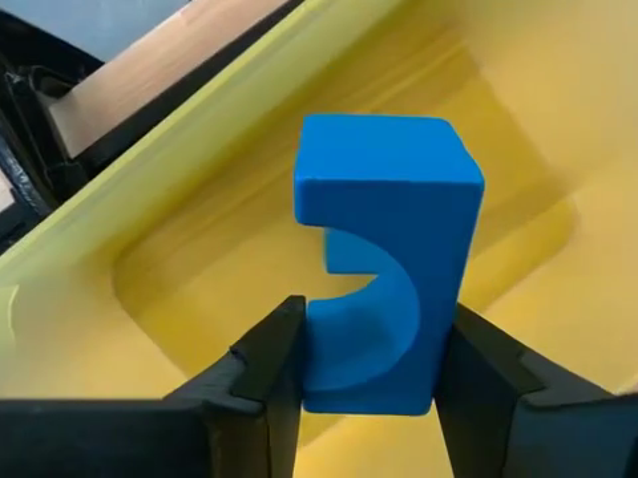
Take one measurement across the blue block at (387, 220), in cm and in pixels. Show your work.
Physical size ~ 6.4 cm
Edges: (384, 413), (390, 117)
Apparent size = sqrt((390 - 384)**2 + (413 - 117)**2) = 296 px
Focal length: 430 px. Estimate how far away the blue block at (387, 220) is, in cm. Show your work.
Depth = focal length * physical size / apparent size = 430 * 6.4 / 296 = 9.3 cm
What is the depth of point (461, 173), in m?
0.07
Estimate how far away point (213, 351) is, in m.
0.17
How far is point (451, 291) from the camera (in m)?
0.08
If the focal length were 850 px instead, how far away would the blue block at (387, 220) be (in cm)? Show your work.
Depth = focal length * physical size / apparent size = 850 * 6.4 / 296 = 18.4 cm
